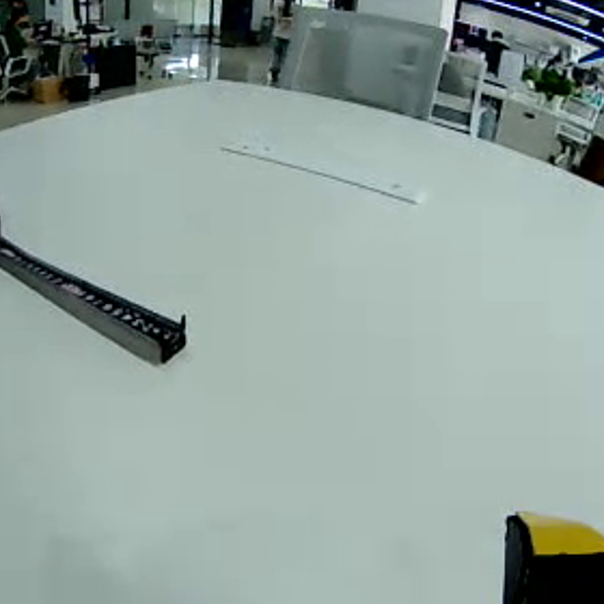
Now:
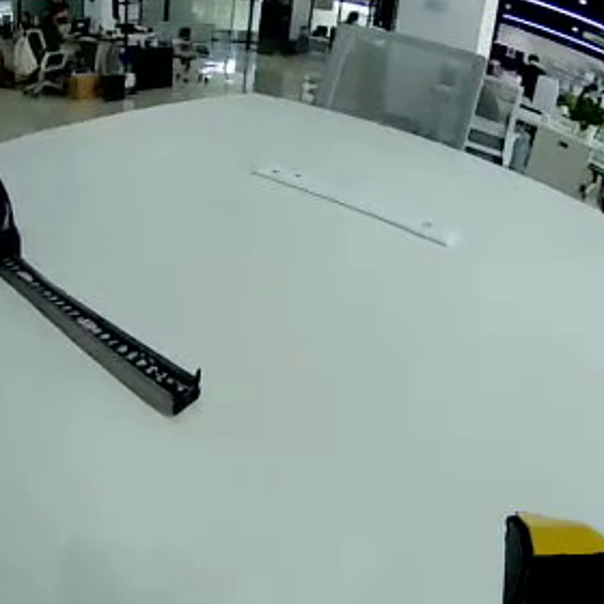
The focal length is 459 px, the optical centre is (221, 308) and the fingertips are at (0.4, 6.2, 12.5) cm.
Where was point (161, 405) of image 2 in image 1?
[149, 355]
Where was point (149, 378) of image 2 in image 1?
[136, 330]
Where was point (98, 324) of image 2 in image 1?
[82, 288]
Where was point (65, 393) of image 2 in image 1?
[51, 357]
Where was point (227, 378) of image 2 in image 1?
[211, 330]
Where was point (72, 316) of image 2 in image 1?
[55, 283]
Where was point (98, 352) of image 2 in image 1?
[83, 313]
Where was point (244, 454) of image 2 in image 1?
[234, 397]
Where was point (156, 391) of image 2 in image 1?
[143, 342]
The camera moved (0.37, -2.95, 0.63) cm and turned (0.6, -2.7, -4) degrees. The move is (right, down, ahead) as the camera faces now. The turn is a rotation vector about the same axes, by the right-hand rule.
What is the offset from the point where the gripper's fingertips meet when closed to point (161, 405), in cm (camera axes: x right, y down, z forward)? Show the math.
Match in image 1: (149, 355)
Lens distortion: small
Corrected for the turn = (149, 355) rotated by (-0.6, 2.7, 4) degrees = (168, 355)
Shift in y = 355 - 405 = -50 px
Pixels from centre = 355 - 308 = 47 px
Depth = (focal length × move down - pixels from centre × move ahead) / shift = (459 × (-2.95) - 47 × 0.63) / (-50) = (-1354.05 - 29.61) / (-50) = -1383.66 / (-50) = 27.7 cm
Right of the camera = (x - centre x) × depth / focal length = (161 - 221) × 27.7 / 459 = -3.6 cm
Down from the camera = (y - centre y) × depth / focal length = (405 - 308) × 27.7 / 459 = 5.9 cm
From the fingertips = (right, down, depth) - fingertips = (-3.6, 5.9, 27.7) - (0.4, 6.2, 12.5) = (-4.0, -0.3, 15.2) cm
Between the fingers? no
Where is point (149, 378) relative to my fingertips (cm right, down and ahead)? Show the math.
Match in image 1: (136, 330)
Lens distortion: small
Corrected for the turn = (136, 330) rotated by (-0.6, 2.7, 4) degrees = (157, 329)
Shift in y = 329 - 378 = -49 px
Pixels from centre = 329 - 308 = 21 px
Depth = (focal length × move down - pixels from centre × move ahead) / shift = (459 × (-2.95) - 21 × 0.63) / (-49) = (-1354.05 - 13.23) / (-49) = -1367.28 / (-49) = 27.9 cm
Right of the camera = (x - centre x) × depth / focal length = (149 - 221) × 27.9 / 459 = -4.4 cm
Down from the camera = (y - centre y) × depth / focal length = (378 - 308) × 27.9 / 459 = 4.3 cm
From the fingertips = (right, down, depth) - fingertips = (-4.4, 4.3, 27.9) - (0.4, 6.2, 12.5) = (-4.8, -1.9, 15.4) cm
Between the fingers? no
